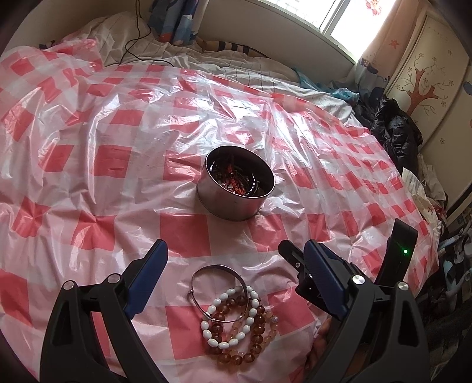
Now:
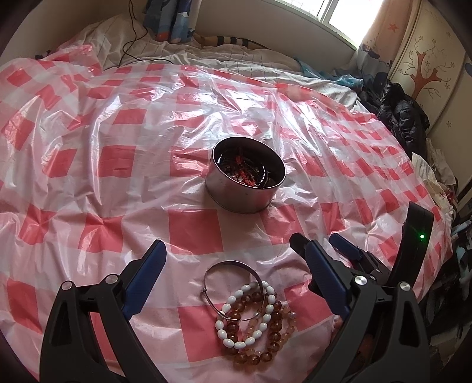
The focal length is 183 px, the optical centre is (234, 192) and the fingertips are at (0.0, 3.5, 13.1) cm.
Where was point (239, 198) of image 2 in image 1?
[228, 206]
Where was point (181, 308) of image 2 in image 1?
[168, 307]
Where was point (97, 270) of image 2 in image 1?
[88, 267]
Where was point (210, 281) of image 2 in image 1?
[197, 283]
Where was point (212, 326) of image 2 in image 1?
[198, 326]
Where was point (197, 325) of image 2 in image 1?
[183, 324]
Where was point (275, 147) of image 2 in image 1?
[266, 157]
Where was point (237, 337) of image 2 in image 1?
[221, 337]
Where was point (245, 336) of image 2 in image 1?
[229, 337]
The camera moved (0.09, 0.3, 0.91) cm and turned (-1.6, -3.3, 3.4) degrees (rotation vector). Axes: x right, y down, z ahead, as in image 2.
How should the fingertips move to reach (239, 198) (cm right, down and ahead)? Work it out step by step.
Same point in image 1: (228, 206)
Lens distortion: small
Corrected for the turn = (228, 206) rotated by (1.6, 3.3, -3.4) degrees = (239, 201)
Parallax in y = 201 - 198 = 3 px, too small to triangulate
Estimated depth ≈ 20.9 cm
Right of the camera = (x - centre x) * depth / focal length = (239 - 234) * 20.9 / 183 = 0.6 cm
Down from the camera = (y - centre y) * depth / focal length = (198 - 192) * 20.9 / 183 = 0.7 cm
From the fingertips = (right, down, depth) - fingertips = (0.6, 0.7, 20.9) - (0.0, 3.5, 13.1) = (0.6, -2.8, 7.8) cm
Between the fingers? no
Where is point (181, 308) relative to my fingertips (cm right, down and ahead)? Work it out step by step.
Same point in image 1: (168, 307)
Lens distortion: too large to triangulate
Estimated depth ≈ 13.4 cm
Right of the camera ≈ -4.8 cm
Down from the camera ≈ 10.4 cm
From the fingertips = (right, down, depth) - fingertips = (-4.8, 10.4, 13.4) - (0.0, 3.5, 13.1) = (-4.8, 6.9, 0.3) cm
Between the fingers? no
